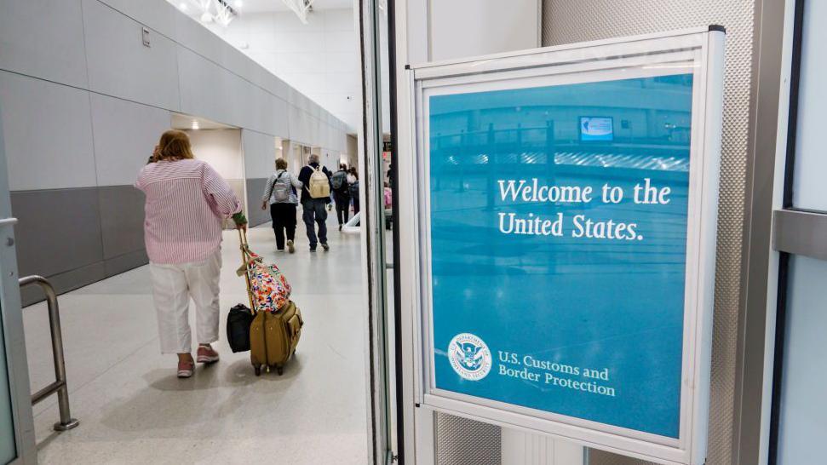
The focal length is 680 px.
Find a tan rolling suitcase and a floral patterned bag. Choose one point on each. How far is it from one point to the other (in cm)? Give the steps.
Tan rolling suitcase: pixel (270, 325), depth ≈ 451.4 cm
Floral patterned bag: pixel (266, 284), depth ≈ 451.6 cm
Difference across the image ≈ 27.9 cm
Depth difference = 451.6 - 451.4 = 0.2 cm
Total distance = √(difference across the image² + depth difference²) = √(27.9² + 0.2²) = 27.9 cm
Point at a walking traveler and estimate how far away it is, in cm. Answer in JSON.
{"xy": [185, 244], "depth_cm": 444.2}
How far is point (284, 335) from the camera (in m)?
4.56
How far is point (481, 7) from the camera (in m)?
2.76
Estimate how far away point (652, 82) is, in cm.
213.5
